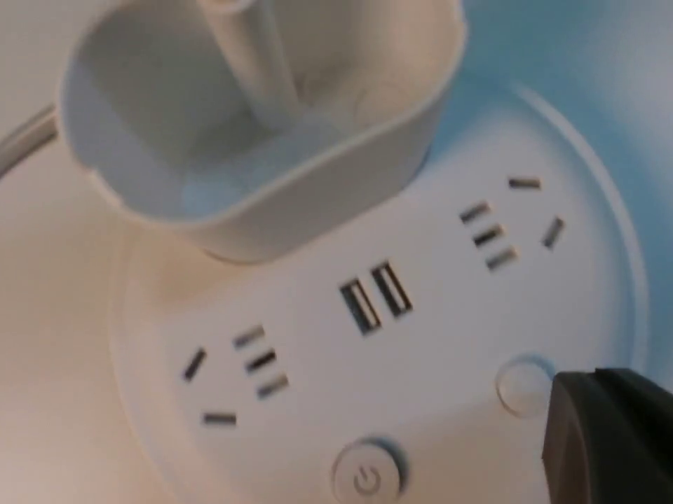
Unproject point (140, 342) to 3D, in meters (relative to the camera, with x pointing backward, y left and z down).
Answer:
(-0.156, 0.048, 0.022)

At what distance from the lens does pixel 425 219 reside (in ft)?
0.50

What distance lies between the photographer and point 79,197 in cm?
16.1

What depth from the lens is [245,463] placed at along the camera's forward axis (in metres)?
0.15

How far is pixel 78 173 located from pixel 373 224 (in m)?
0.07

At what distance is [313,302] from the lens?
0.493 ft

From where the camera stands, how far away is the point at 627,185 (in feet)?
0.51

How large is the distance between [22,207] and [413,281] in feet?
0.32

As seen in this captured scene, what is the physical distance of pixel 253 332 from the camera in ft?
0.50

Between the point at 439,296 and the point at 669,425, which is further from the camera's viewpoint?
the point at 439,296

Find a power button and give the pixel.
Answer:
(367,478)

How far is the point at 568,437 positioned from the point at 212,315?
8.6cm

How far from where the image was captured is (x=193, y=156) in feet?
0.51

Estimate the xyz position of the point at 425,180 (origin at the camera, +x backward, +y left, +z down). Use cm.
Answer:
(-15.4, -2.2, -1.7)

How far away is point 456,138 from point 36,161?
0.345 feet

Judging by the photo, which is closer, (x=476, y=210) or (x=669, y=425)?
(x=669, y=425)

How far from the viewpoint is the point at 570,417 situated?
0.10m

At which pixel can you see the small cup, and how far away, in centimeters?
(241, 126), 15.7 centimeters

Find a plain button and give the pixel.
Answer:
(521, 387)
